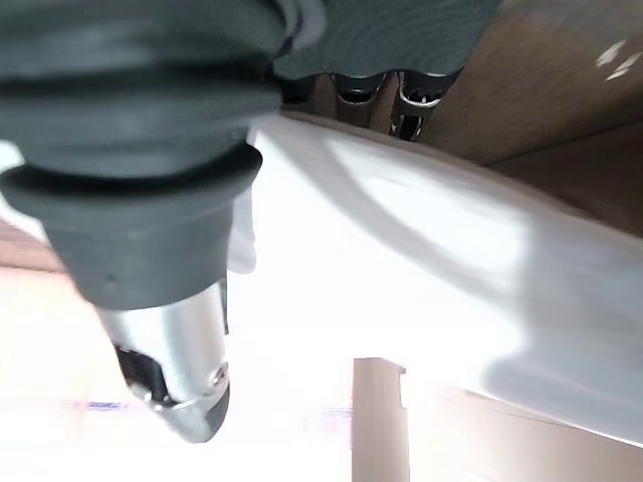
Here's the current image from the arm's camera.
Depth estimate for pixel [23, 18], please.
Answer: 109 millimeters
Give me the range from the camera to pixel [120, 53].
Answer: 112 millimeters
Find the depth of pixel [36, 48].
Answer: 111 millimeters
Is distance camera to pixel [17, 60] smaller than 50 millimeters?
Answer: nope
From the camera, how far is pixel [184, 81]?
Answer: 125 millimeters
From the camera, how far is pixel [179, 22]?
Answer: 117 millimeters
What is the distance between pixel [120, 53] and pixel [17, 60], measured point to point?
Answer: 39 millimeters
